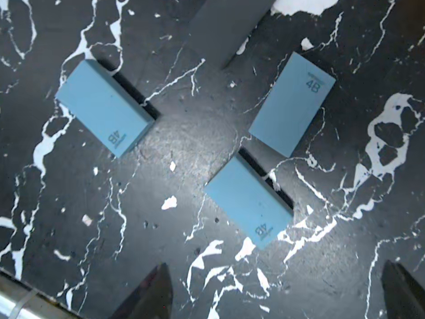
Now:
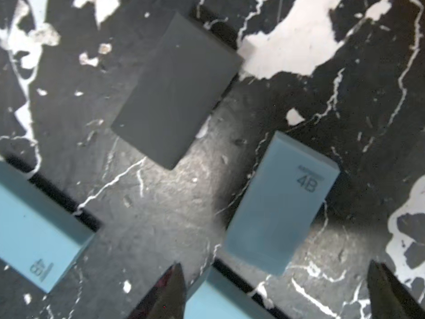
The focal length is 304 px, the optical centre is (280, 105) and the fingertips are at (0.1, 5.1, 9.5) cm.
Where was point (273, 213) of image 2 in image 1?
[285, 110]
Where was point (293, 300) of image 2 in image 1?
[295, 185]
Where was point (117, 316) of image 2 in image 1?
[162, 189]
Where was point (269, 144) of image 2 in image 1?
[287, 61]
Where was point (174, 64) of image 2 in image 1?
out of view
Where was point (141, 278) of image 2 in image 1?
[184, 160]
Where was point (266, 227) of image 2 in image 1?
[281, 118]
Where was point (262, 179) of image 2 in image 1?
[280, 85]
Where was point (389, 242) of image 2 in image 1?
[367, 144]
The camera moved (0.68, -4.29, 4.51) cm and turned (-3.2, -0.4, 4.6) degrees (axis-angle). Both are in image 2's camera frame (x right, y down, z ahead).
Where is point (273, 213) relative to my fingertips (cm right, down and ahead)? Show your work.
Match in image 1: (285, 110)
Lens distortion: small
Without the rotation = (285, 110) rotated by (3.2, 0.4, -4.6) degrees = (287, 93)
Parallax in y = 93 - 213 = -120 px
Pixels from centre = 93 - 105 = -12 px
Depth = (focal length * move down - pixels from centre * move ahead) / parallax = (304 * (-4.29) - (-12) * 4.51) / (-120) = (-1304.16 - (-54.12)) / (-120) = -1250.04 / (-120) = 10.4 cm
Right of the camera: about -0.2 cm
Down from the camera: about 3.4 cm
From the fingertips = (right, down, depth) - fingertips = (-0.2, 3.4, 10.4) - (0.1, 5.1, 9.5) = (-0.3, -1.7, 0.9) cm
If I closed now, would that point be between the fingertips? no
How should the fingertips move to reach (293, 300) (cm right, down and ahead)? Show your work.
Match in image 1: (295, 185)
Lens distortion: small
Without the rotation = (295, 185) rotated by (3.2, 0.4, -4.6) degrees = (303, 166)
Parallax in y = 166 - 300 = -134 px
Pixels from centre = 166 - 105 = 61 px
Depth = (focal length * move down - pixels from centre * move ahead) / parallax = (304 * (-4.29) - 61 * 4.51) / (-134) = (-1304.16 - 275.11) / (-134) = -1579.27 / (-134) = 11.8 cm
Right of the camera: about 0.5 cm
Down from the camera: about 7.0 cm
From the fingertips = (right, down, depth) - fingertips = (0.5, 7.0, 11.8) - (0.1, 5.1, 9.5) = (0.4, 1.9, 2.3) cm
If I closed now, would that point be between the fingertips? no
